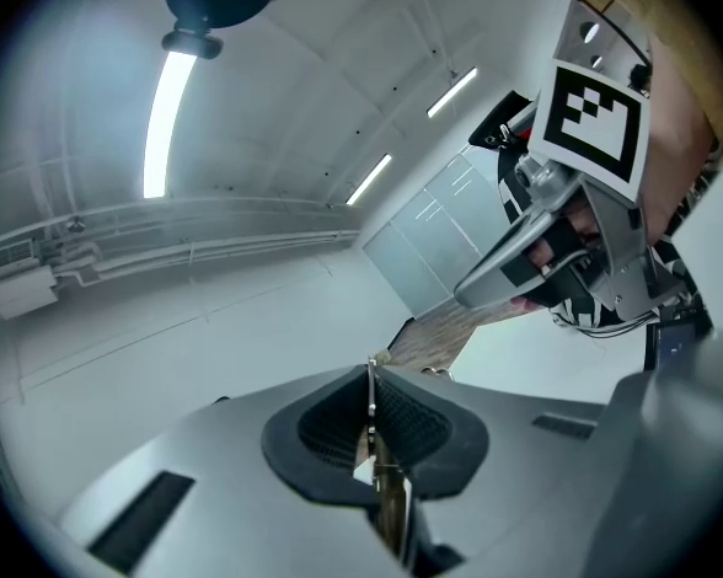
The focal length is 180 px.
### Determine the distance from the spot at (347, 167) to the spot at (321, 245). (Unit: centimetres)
180.0 centimetres

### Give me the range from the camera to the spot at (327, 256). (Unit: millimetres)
4112 millimetres

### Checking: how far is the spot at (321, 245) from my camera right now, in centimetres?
420.4 centimetres

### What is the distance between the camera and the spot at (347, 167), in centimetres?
337.0 centimetres

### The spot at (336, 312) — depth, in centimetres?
337.2 centimetres

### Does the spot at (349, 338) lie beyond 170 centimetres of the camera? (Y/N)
Y

